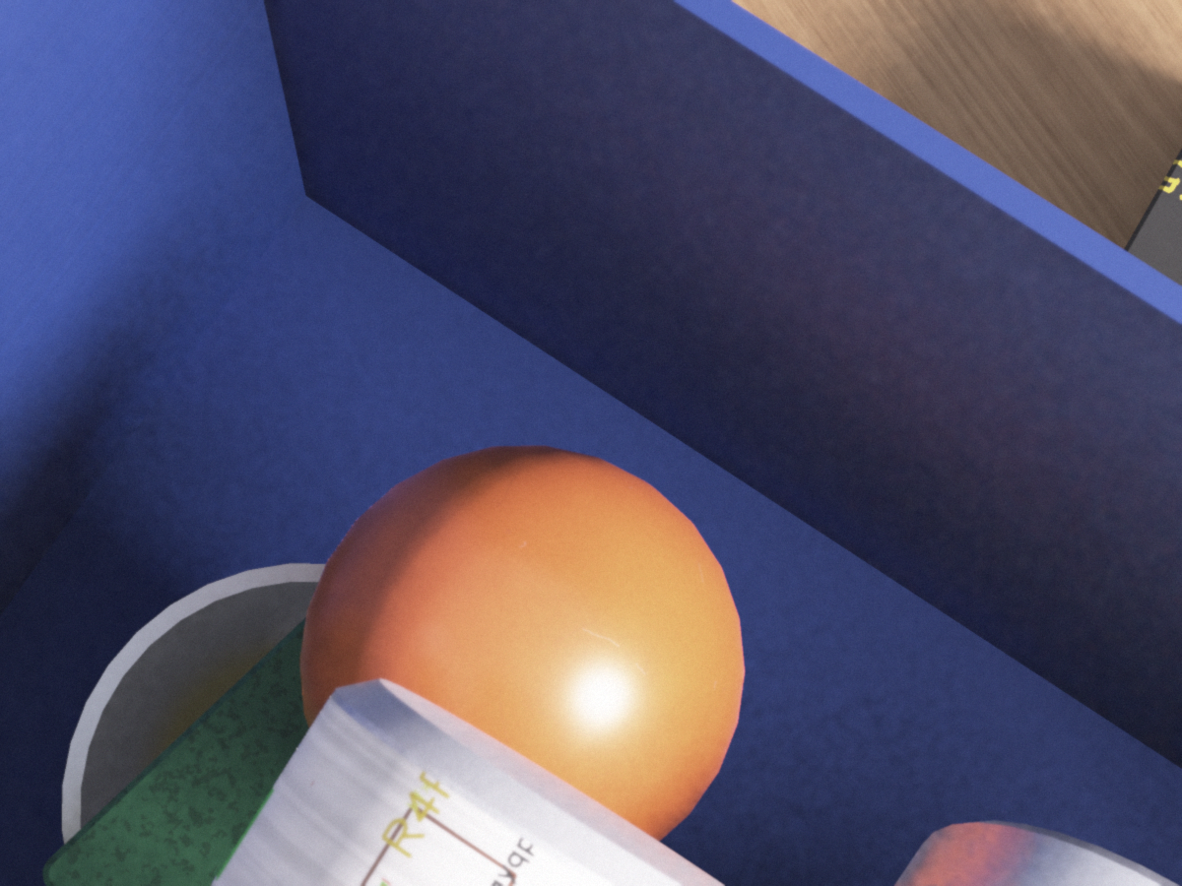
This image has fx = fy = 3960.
| depth at the spot at pixel column 168, row 34 | 59.7 cm. |
| depth reading for the ball seen at column 543, row 622 | 56.4 cm. |
| closest between the spot at pixel column 851, row 555 and the spot at pixel column 544, row 719 | The spot at pixel column 544, row 719. |
| far object the spot at pixel column 623, row 693 vs the spot at pixel column 279, row 202 | The spot at pixel column 279, row 202. |
| the spot at pixel column 338, row 264 range from camera | 72.8 cm. |
